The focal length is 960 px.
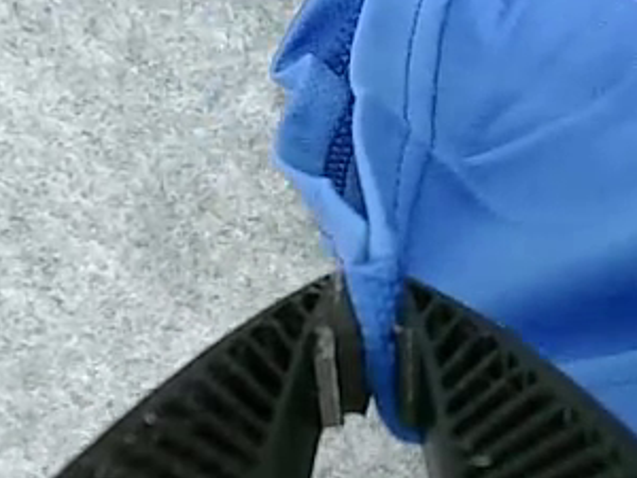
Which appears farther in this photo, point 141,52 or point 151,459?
point 141,52

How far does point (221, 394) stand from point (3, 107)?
5.89 inches

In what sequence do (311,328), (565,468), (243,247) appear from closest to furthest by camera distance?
(565,468), (311,328), (243,247)

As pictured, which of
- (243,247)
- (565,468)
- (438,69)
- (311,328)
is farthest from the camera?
(243,247)

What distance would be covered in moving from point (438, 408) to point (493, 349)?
12 mm

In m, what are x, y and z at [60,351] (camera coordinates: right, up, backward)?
(-0.064, -0.027, -0.253)

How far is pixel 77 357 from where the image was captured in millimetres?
253

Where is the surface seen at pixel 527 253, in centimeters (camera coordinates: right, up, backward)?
(4.2, -0.3, -19.1)

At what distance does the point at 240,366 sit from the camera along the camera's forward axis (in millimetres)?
115

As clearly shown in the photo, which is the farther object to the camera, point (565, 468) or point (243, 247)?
point (243, 247)

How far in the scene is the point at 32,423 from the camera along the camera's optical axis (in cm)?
26.0

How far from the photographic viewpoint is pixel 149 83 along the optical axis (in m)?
0.228

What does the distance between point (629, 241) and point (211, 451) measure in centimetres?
11.4

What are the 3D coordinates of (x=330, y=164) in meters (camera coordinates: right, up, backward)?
(0.002, 0.014, -0.187)

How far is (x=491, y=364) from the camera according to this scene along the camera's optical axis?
0.106m

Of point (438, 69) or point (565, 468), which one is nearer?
point (565, 468)

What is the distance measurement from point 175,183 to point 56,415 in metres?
0.069

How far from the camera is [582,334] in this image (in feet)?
0.633

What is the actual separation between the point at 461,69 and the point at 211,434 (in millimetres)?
110

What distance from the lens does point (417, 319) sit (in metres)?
0.122

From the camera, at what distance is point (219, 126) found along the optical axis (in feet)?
0.752

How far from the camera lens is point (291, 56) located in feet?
0.697
